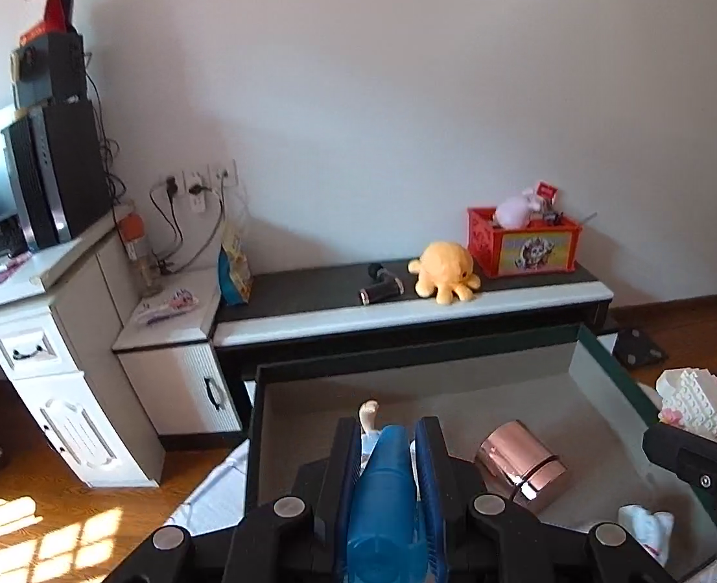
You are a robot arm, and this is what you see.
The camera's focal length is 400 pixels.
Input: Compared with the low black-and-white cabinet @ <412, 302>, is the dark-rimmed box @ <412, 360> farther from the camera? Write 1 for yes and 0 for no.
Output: 0
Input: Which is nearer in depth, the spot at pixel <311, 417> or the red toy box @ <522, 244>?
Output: the spot at pixel <311, 417>
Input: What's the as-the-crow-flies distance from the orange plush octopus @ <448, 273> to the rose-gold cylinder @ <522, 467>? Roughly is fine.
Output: 88 cm
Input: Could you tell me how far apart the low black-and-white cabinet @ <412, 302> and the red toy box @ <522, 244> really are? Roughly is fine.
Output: 40 cm
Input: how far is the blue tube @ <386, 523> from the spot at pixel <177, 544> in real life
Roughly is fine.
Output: 4 cm
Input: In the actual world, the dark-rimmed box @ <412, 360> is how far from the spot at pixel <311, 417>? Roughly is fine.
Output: 9 cm
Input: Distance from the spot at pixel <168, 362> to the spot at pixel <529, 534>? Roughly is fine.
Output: 107 cm
